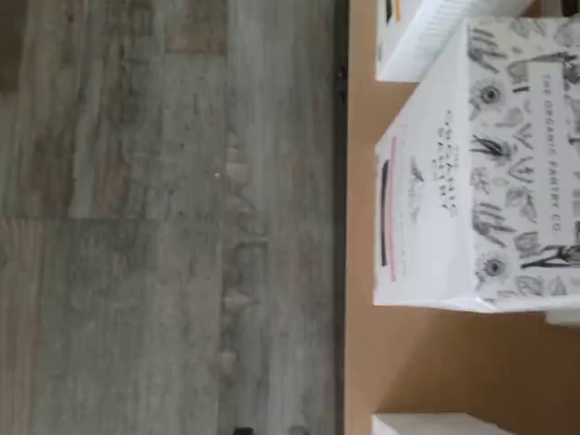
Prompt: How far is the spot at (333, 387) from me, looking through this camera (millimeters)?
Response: Maybe 449 mm.

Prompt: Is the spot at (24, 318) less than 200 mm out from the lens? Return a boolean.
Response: false

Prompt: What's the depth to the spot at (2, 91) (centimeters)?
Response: I'd say 46.0 cm.

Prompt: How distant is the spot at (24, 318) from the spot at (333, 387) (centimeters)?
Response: About 25.2 cm apart.

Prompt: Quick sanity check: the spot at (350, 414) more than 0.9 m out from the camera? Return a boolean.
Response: false

